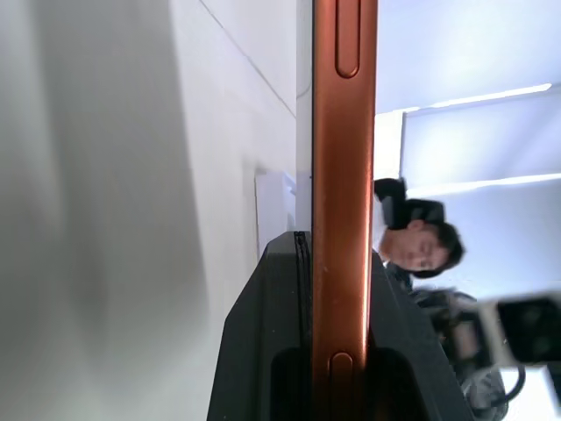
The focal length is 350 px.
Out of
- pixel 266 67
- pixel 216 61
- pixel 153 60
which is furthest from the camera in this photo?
pixel 266 67

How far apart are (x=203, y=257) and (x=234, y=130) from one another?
0.10 meters

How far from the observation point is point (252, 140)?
267 mm

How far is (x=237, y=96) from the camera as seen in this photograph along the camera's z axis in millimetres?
242

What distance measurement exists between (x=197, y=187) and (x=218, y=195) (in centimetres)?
2.5

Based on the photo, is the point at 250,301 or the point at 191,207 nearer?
the point at 250,301

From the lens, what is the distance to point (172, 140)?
16.3 cm

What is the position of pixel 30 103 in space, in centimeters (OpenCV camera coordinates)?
(-6.9, -3.0, 9.3)

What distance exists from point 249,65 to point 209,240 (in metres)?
0.15

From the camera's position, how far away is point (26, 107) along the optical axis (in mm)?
92

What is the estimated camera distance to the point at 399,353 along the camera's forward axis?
60 millimetres

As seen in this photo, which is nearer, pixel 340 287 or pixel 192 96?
pixel 340 287

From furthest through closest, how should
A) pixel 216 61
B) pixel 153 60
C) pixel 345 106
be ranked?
pixel 216 61 > pixel 153 60 > pixel 345 106

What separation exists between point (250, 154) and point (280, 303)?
0.21 m

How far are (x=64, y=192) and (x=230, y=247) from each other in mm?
124

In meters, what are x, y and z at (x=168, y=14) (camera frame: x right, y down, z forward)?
(-0.055, -0.097, 0.166)

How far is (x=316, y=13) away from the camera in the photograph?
2.24 inches

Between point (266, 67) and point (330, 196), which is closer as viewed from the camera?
point (330, 196)

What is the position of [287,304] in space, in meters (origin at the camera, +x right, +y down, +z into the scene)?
(0.001, 0.018, 0.068)

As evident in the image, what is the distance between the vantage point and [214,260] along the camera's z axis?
0.633 feet

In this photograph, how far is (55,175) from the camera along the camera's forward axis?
0.324ft

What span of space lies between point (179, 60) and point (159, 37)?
0.052 feet

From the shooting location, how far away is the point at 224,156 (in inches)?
8.60
